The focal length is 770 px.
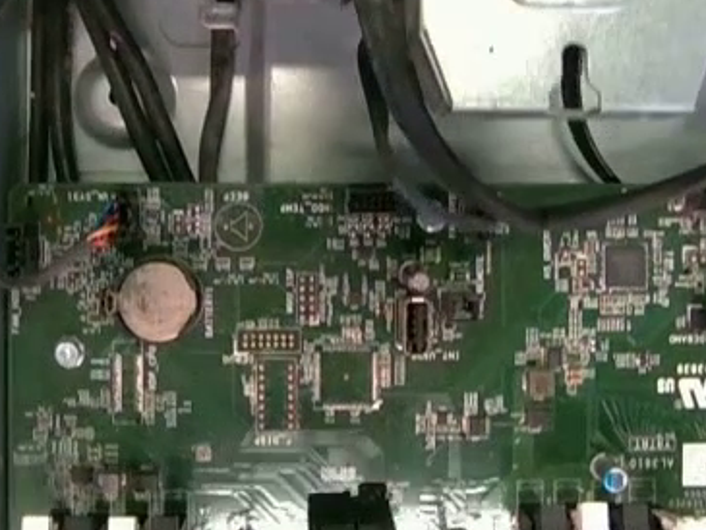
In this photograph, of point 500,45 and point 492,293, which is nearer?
point 500,45

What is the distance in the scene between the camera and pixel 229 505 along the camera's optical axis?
8.04 inches

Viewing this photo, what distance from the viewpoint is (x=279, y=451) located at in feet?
0.670

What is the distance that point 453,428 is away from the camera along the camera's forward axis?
20.8 cm

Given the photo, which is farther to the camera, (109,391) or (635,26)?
(109,391)

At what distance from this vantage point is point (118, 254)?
0.646ft

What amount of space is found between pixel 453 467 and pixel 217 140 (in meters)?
0.108

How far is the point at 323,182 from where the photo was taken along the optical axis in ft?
0.657

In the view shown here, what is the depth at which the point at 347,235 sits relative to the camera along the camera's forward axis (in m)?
0.201

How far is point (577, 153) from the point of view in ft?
0.718

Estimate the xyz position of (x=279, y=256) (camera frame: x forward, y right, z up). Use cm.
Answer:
(20.0, -1.9, 0.2)

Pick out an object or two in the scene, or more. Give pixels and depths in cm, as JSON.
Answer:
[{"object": "round silver coin battery", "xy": [157, 300], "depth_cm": 19.3}]

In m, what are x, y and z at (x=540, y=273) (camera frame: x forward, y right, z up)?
(0.206, 0.049, -0.002)

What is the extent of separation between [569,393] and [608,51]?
0.370 feet

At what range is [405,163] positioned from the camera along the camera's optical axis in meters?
0.209

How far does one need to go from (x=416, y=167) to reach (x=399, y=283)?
0.032 m

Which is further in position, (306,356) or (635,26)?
(306,356)

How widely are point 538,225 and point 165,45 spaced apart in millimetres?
113
